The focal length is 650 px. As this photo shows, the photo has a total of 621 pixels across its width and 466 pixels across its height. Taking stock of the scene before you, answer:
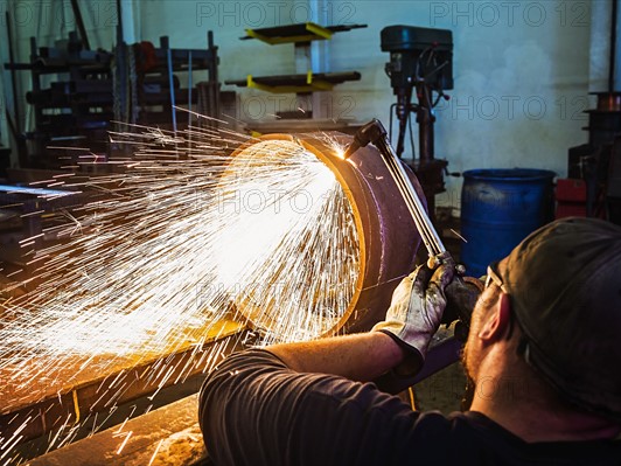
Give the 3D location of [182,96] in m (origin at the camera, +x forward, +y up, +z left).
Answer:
(6.70, 1.42, 1.33)

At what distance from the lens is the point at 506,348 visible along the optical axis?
3.96 ft

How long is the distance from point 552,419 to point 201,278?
1.57 m

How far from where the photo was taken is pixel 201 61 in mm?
6781

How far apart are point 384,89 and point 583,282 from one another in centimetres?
617

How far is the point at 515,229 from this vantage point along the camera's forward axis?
4.91 meters

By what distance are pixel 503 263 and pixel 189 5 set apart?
826 centimetres

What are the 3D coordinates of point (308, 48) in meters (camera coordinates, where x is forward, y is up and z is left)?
(6.93, 1.98, 0.02)

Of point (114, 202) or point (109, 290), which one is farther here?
point (114, 202)

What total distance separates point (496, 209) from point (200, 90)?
10.7ft

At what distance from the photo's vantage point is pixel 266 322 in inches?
90.2

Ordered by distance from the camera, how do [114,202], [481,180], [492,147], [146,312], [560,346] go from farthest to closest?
[492,147], [481,180], [114,202], [146,312], [560,346]

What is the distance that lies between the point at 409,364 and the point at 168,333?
909mm

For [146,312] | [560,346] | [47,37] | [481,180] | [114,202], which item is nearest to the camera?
[560,346]

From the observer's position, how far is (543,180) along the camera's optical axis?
4.91 m

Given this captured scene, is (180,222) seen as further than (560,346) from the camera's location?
Yes

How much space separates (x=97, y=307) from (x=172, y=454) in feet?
3.41

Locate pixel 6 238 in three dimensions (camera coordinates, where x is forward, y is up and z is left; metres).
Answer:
(4.10, -0.04, 1.93)

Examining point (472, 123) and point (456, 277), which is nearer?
point (456, 277)

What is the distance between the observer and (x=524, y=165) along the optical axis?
248 inches

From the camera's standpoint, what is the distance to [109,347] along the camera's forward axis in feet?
6.86

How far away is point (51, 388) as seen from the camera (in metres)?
1.80

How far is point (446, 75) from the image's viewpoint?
17.9 ft
